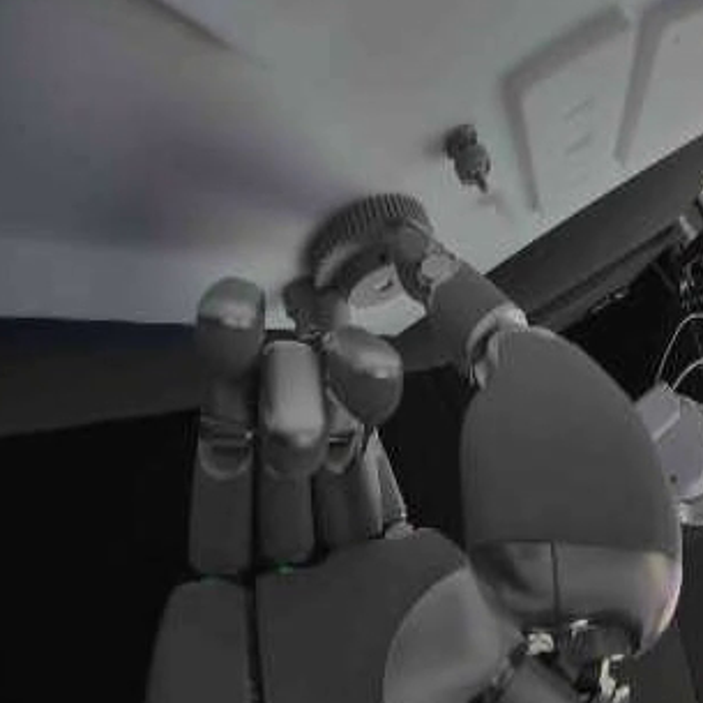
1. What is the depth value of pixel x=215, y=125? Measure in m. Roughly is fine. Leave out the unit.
0.07
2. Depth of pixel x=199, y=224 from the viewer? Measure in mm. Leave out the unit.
101
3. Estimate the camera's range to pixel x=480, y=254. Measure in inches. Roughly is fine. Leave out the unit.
8
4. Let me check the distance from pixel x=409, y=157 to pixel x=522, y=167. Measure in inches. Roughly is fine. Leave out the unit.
3
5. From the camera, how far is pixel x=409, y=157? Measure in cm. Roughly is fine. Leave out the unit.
11
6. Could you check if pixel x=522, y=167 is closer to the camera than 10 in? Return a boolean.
True
